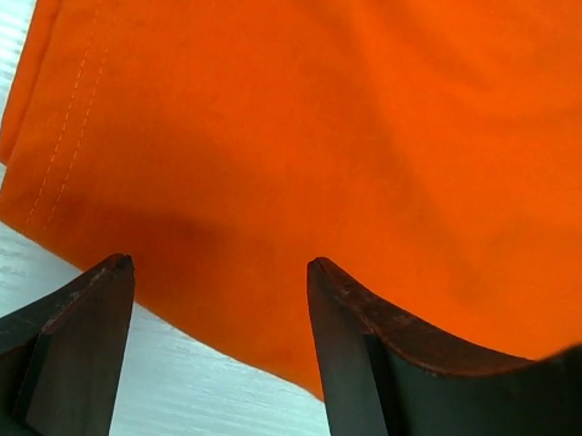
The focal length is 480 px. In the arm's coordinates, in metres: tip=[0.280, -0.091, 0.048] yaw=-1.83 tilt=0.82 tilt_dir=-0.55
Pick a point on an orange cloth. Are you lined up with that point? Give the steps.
Orange cloth: pixel (254, 94)
Going straight down, the gripper lands at: (196, 246)
Error right in the picture ≈ 0.022 m
Error up in the picture ≈ 0.058 m
Picture right, in the arm's axes = (cos(yaw), sin(yaw)) = (cos(-1.83), sin(-1.83)) = (-0.256, -0.967)
Picture up, in the arm's axes = (-sin(yaw), cos(yaw)) = (0.967, -0.256)
Move = error right × picture right + error up × picture up = 0.022 × (-0.256, -0.967) + 0.058 × (0.967, -0.256) = (0.050, -0.036) m
New position = tip + move = (0.280, -0.091) + (0.050, -0.036) = (0.330, -0.127) m
Distance to move = √(0.050² + (-0.036)²) = 0.062 m
Lined up (within 0.02 m)? 0.062 ≥ 0.02, so no
